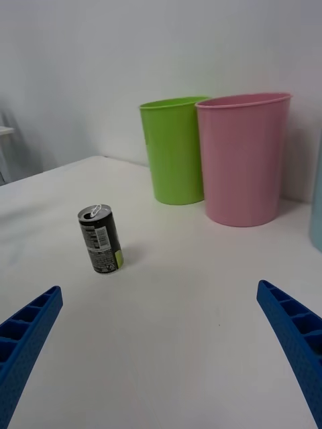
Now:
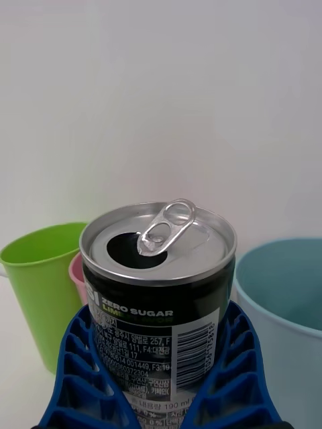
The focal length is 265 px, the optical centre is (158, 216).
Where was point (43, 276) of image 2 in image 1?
[172, 118]
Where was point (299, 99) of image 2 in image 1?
out of view
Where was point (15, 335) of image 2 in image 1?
[132, 186]
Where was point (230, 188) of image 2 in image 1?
out of view
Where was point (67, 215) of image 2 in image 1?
[182, 92]
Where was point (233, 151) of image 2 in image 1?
out of view
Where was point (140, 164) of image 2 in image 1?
[257, 34]
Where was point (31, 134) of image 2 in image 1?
[163, 17]
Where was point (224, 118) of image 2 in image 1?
out of view
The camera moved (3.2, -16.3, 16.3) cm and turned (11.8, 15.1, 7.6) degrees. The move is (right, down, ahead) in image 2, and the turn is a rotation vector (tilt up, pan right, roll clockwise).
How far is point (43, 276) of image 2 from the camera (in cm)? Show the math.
Same point in image 1: (172, 118)
Lens distortion: small
Corrected for the turn = (172, 118) rotated by (-11.8, -15.1, -7.6) degrees = (93, 178)
Parallax in y = 178 - 276 = -98 px
Pixels from centre = 178 - 216 = -38 px
Depth = (focal length · move down - pixels from centre · move ahead) / parallax = (265 · (-16.3) - (-38) · 16.3) / (-98) = (-4319.5 - (-619.4)) / (-98) = -3700.1 / (-98) = 37.8 cm
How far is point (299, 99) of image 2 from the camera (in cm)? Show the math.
Same point in image 1: out of view, so can't triangulate
Depth ≈ 28.8 cm
